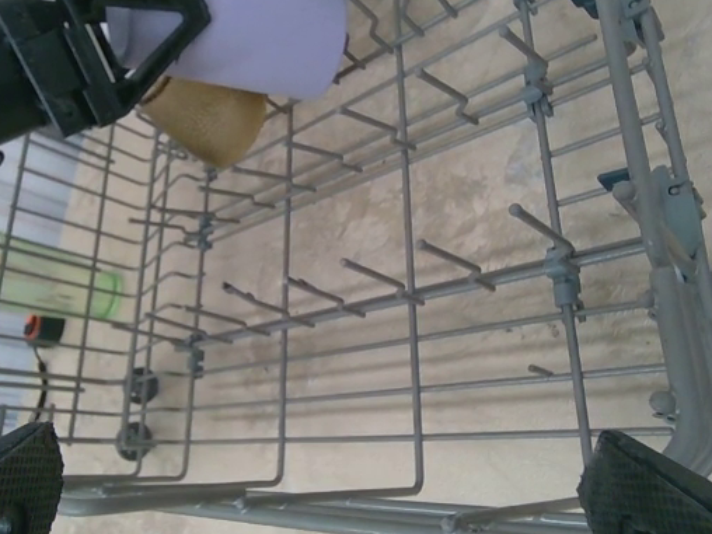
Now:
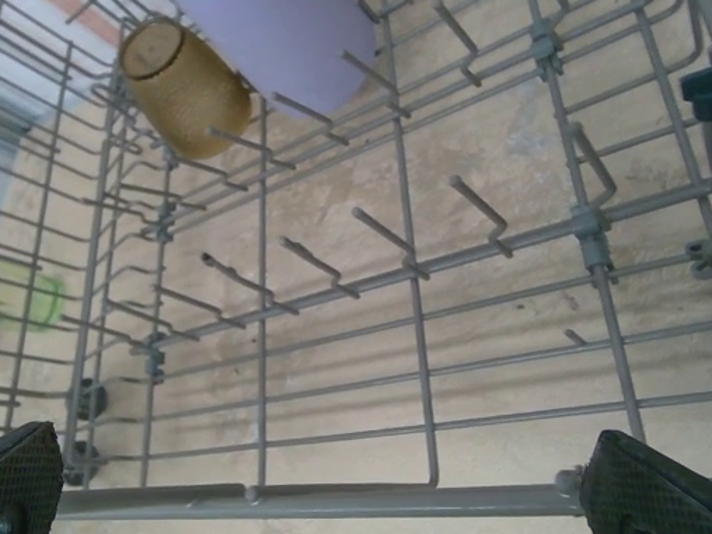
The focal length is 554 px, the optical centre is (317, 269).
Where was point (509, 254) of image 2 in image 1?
[492, 288]
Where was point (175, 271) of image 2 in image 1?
[215, 273]
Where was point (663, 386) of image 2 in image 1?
[626, 413]
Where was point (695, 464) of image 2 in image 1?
hidden
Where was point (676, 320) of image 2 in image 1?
[642, 353]
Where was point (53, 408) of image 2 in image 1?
[113, 393]
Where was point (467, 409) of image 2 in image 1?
[458, 420]
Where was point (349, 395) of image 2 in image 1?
[360, 399]
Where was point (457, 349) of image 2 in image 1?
[452, 365]
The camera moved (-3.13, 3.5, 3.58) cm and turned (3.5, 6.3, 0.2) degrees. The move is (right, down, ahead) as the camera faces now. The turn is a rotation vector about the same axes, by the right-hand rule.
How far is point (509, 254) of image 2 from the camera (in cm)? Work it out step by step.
Same point in image 1: (492, 288)
Lens distortion: small
With the camera's turn undone = (492, 288) rotated by (-3.5, -6.3, -0.2) degrees = (428, 321)
Disparity in x = 428 - 509 = -81 px
Pixels from centre = 428 - 317 = 111 px
Depth = (focal length · move right - pixels from centre · move ahead) / disparity = (554 · (-3.13) - 111 · 3.58) / (-81) = (-1734.02 - 397.38) / (-81) = -2131.4 / (-81) = 26.3 cm
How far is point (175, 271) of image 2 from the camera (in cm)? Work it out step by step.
Same point in image 1: (215, 273)
Lens distortion: small
With the camera's turn undone = (215, 273) rotated by (-3.5, -6.3, -0.2) degrees = (150, 308)
Disparity in y = 308 - 271 = 37 px
Pixels from centre = 308 - 269 = 39 px
Depth = (focal length · move down - pixels from centre · move ahead) / disparity = (554 · 3.5 - 39 · 3.58) / 37 = (1939 - 139.62) / 37 = 1799.38 / 37 = 48.6 cm
